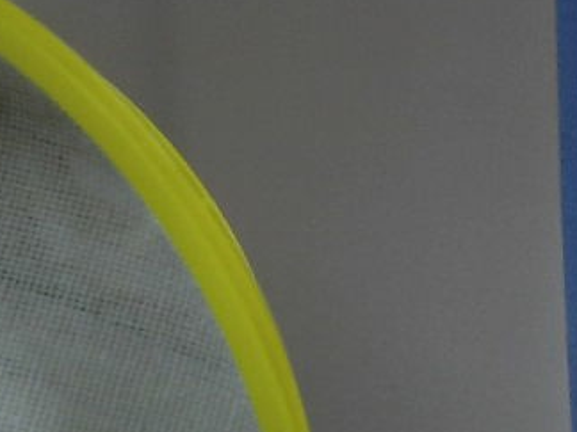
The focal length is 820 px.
Depth-wise, of the point at (x=164, y=246) and the point at (x=392, y=320), the nearer is the point at (x=164, y=246).
In the comparison between the point at (x=107, y=125) and the point at (x=31, y=86), the closer to the camera is the point at (x=107, y=125).
The picture puts the point at (x=195, y=189) at a depth of 0.128 m.
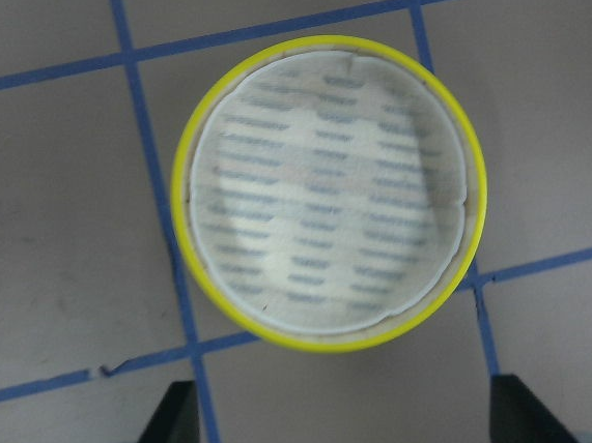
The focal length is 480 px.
The picture puts the point at (x=104, y=180) at a depth of 0.384 m.
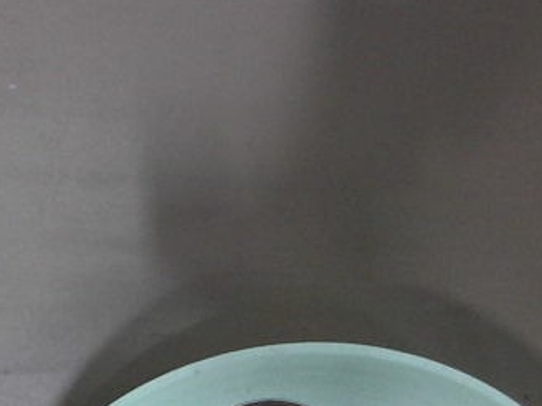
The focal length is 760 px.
The picture puts the point at (x=70, y=42) at a depth of 0.217 m.
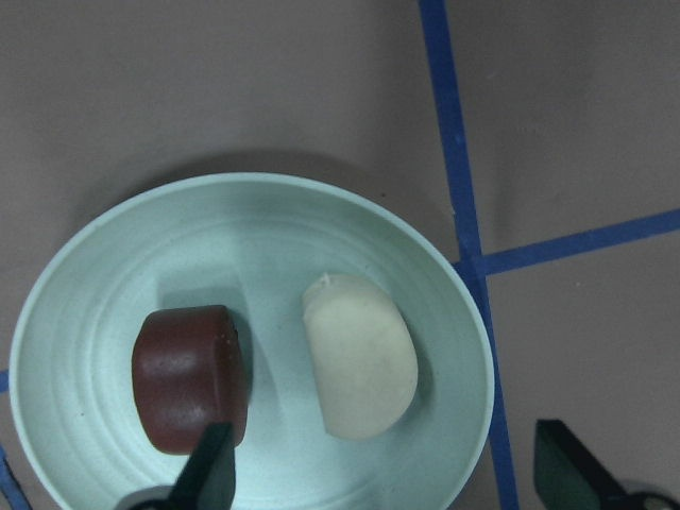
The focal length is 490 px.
The picture puts the point at (x=122, y=394) at a depth of 0.226 m.
